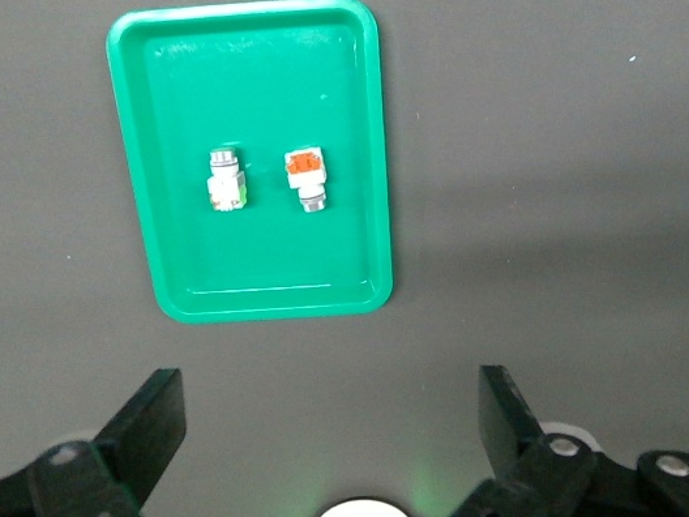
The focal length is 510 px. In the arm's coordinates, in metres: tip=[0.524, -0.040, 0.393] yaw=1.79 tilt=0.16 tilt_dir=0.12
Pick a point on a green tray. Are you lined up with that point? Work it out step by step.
Green tray: at (266, 78)
Spot straight below the gripper: (361, 178)
Offset right in the image ~ -0.096 m
Offset up in the image ~ 0.104 m
Image right, in the arm's axes = (cos(yaw), sin(yaw)) = (cos(1.79), sin(1.79)) = (-0.217, 0.976)
Image up, in the arm's axes = (-sin(yaw), cos(yaw)) = (-0.976, -0.217)
Move = offset right * image right + offset up * image up = -0.096 * (-0.217, 0.976) + 0.104 * (-0.976, -0.217) = (-0.081, -0.116) m
Goal = tip + move = (0.524, -0.040) + (-0.081, -0.116) = (0.443, -0.156) m
Distance to move = sqrt((-0.081)**2 + (-0.116)**2) = 0.141 m
Lined up (within 0.02 m)? 0.141 >= 0.02, so no
